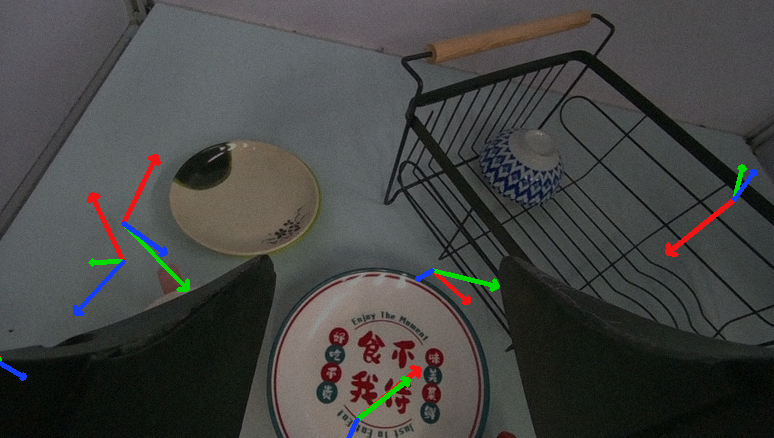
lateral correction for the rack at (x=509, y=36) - Right
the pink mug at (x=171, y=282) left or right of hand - Left
